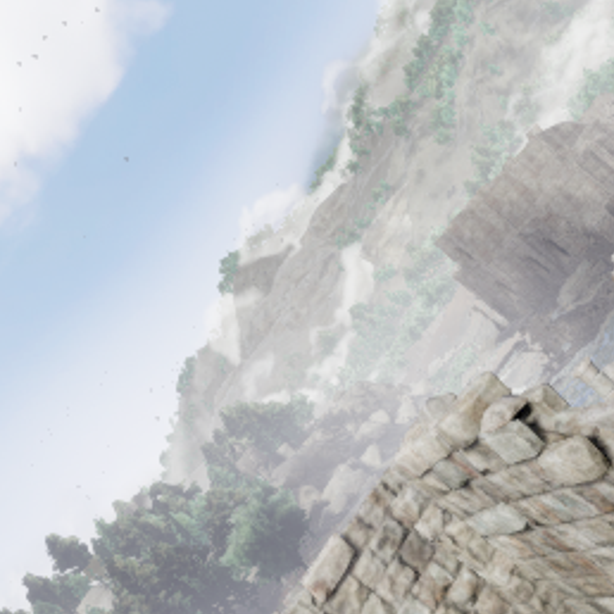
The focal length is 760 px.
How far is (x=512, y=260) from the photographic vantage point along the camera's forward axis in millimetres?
77885

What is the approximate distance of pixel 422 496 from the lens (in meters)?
10.1

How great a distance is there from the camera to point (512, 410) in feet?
25.0

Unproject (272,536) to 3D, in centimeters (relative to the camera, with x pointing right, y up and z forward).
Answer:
(-311, -2094, 6606)

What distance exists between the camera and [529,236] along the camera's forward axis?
72.1 meters

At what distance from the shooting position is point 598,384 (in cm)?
1893

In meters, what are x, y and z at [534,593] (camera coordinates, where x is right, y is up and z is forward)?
(3.02, -3.87, 9.83)

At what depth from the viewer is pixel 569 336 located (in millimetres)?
65792

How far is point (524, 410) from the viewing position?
25.5 feet

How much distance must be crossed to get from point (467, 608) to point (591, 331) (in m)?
53.1

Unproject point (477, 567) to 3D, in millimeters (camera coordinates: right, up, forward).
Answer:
(2291, -3574, 9981)

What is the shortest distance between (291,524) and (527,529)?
203 feet

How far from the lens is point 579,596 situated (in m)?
9.31

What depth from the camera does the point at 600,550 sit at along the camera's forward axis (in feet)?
26.3
